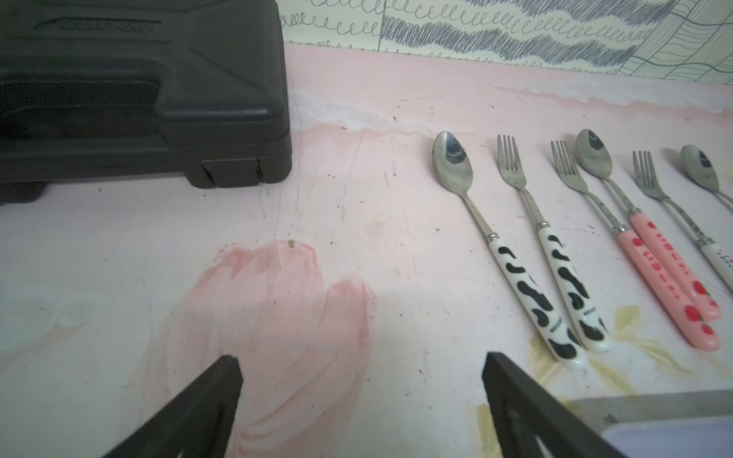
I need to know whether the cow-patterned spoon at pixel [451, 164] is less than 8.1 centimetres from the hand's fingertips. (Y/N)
N.
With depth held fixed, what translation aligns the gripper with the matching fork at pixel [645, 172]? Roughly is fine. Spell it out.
Right: twenty-nine centimetres, up: one centimetre.
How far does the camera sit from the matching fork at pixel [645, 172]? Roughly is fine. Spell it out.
Twenty-six centimetres.
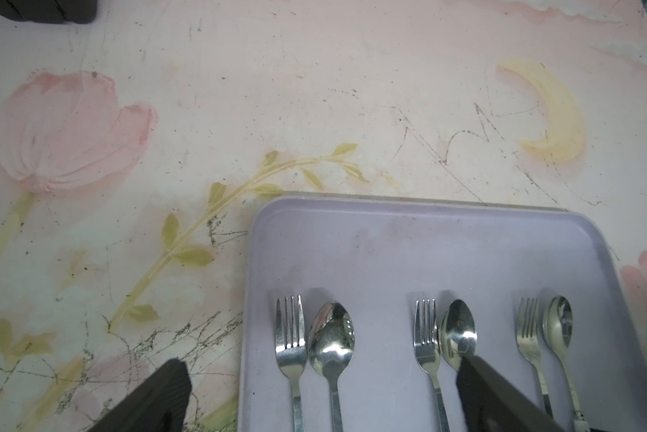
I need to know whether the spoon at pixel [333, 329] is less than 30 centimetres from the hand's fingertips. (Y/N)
Y.
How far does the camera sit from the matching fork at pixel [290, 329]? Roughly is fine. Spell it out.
Twenty-two centimetres.
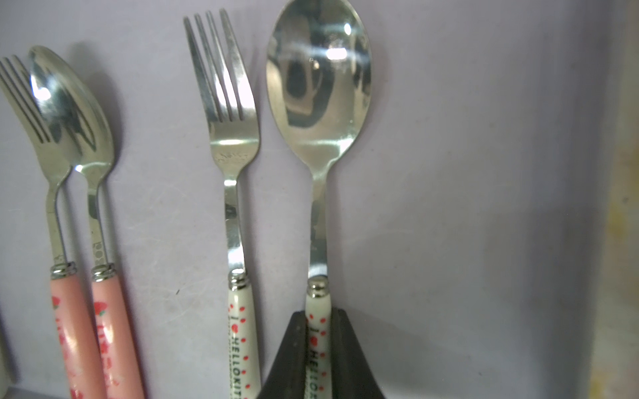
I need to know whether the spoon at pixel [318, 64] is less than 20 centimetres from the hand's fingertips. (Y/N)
Y.
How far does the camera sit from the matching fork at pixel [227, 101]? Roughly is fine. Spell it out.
Nine centimetres.
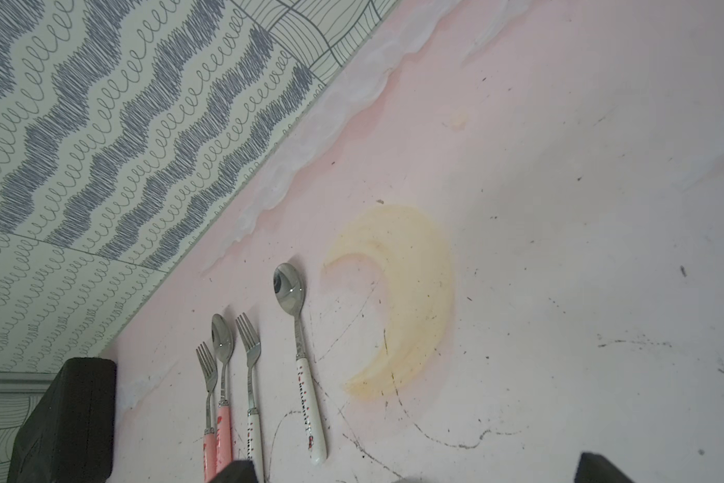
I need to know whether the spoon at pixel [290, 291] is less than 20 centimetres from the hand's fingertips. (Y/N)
N.
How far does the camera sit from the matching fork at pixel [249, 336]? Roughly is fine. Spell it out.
Thirty-eight centimetres.
